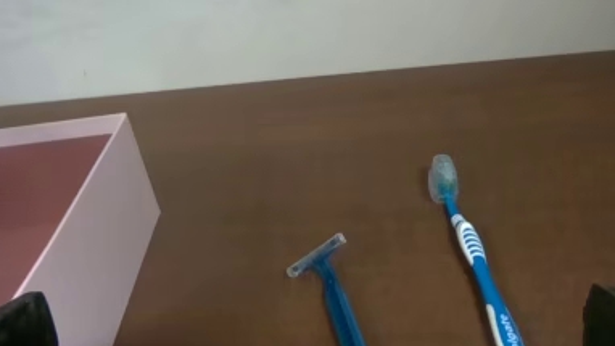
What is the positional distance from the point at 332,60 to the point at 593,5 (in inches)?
11.63

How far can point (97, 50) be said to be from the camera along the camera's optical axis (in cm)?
63.4

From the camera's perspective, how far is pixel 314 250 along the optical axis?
0.355m

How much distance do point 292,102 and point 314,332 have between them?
31.7 cm

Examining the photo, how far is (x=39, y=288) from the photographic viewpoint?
24.9cm

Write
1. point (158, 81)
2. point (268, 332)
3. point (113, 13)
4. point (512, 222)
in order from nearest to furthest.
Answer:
point (268, 332), point (512, 222), point (113, 13), point (158, 81)

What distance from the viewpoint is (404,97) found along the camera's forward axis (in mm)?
551

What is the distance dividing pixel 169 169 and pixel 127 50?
22.5 cm

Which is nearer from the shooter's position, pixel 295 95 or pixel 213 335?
pixel 213 335

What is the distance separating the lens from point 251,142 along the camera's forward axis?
51.2 centimetres

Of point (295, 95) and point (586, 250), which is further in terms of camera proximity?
point (295, 95)

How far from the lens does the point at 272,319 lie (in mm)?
325

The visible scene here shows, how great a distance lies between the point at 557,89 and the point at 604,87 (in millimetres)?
43

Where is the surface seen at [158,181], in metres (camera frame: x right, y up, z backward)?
(-0.135, -0.007, -0.475)

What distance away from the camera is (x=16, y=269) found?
0.393 meters

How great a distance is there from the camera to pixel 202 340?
319 mm

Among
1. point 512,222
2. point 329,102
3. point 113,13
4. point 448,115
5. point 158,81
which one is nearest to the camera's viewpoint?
point 512,222

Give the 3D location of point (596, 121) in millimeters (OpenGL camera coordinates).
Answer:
(257, 46, -461)

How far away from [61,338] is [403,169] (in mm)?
279

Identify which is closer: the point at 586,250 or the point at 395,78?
the point at 586,250

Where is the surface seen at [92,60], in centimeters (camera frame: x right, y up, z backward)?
(-26.9, 14.1, -64.1)

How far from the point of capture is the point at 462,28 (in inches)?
23.10

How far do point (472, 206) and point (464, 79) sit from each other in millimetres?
228
